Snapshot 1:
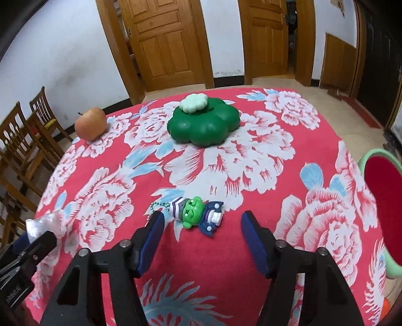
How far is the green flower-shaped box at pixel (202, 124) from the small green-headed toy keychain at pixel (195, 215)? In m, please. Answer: The distance from the green flower-shaped box at pixel (202, 124) to the small green-headed toy keychain at pixel (195, 215) is 0.106 m.
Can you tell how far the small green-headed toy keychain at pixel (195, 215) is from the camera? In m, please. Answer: Measured from the camera, the small green-headed toy keychain at pixel (195, 215) is 0.116 m away.
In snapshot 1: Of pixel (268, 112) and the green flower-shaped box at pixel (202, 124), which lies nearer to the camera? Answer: Checking pixel (268, 112) against the green flower-shaped box at pixel (202, 124), the one with less depth is the green flower-shaped box at pixel (202, 124).
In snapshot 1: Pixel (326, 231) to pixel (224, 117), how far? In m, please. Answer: In the real scene, pixel (326, 231) and pixel (224, 117) are separated by 0.169 m, point to point.
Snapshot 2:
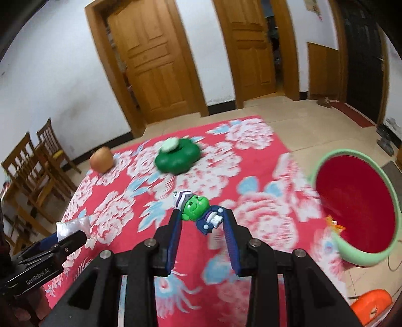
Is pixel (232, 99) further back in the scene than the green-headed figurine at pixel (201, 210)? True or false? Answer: True.
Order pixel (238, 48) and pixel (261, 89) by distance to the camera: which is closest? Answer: Between pixel (238, 48) and pixel (261, 89), the one closer to the camera is pixel (238, 48).
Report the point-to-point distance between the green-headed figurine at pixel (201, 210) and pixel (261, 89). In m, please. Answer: The green-headed figurine at pixel (201, 210) and pixel (261, 89) are 2.362 m apart.
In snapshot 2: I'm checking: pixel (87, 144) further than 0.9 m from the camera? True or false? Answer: True.
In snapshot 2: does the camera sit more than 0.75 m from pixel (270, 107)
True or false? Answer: True.
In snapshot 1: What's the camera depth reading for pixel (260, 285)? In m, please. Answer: The depth of pixel (260, 285) is 0.089 m.
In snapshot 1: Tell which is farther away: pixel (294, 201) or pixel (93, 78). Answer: Between pixel (294, 201) and pixel (93, 78), the more distant from the lens is pixel (93, 78).
